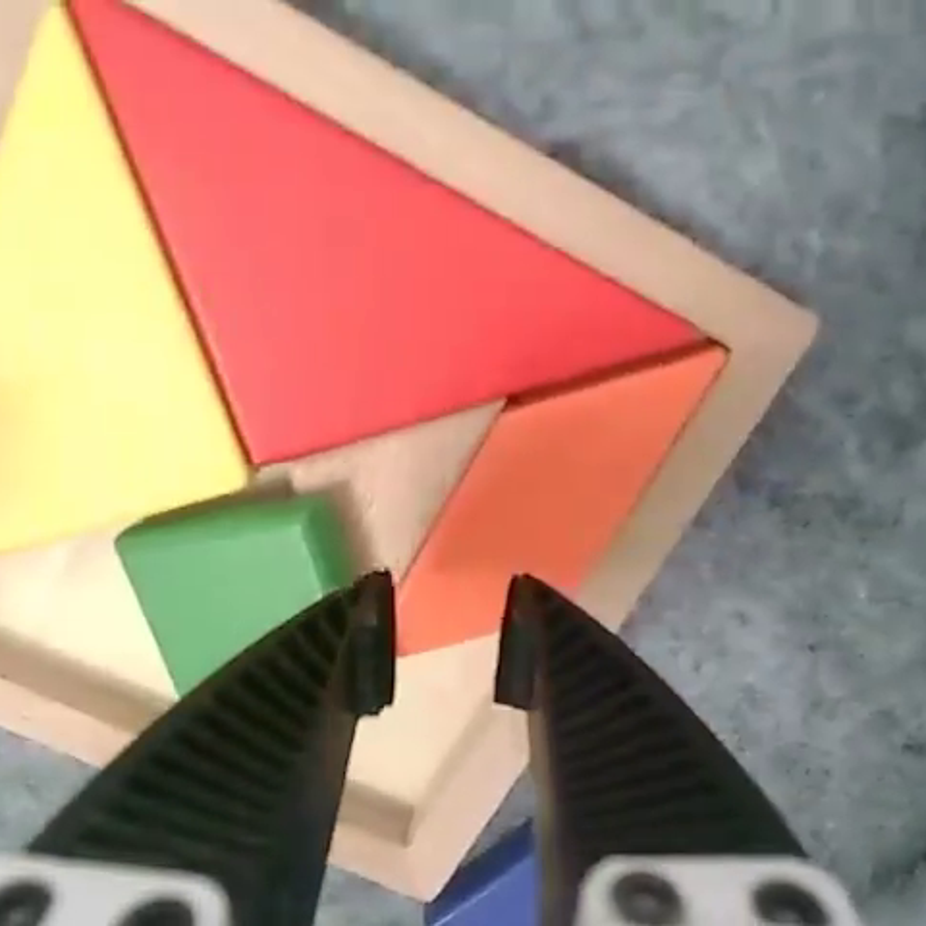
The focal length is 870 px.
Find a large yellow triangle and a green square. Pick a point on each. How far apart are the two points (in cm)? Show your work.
Large yellow triangle: at (41, 386), depth: about 12.9 cm
Green square: at (222, 577), depth: about 13.6 cm
Gap across the image: about 3.8 cm
Depth gap = 13.6 - 12.9 = 0.7 cm
Straight-line distance = sqrt(gap across the image^2 + depth gap^2) = sqrt(3.8^2 + 0.7^2) = 3.9 cm
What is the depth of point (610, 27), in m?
0.121
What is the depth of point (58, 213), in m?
0.121
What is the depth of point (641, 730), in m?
0.095
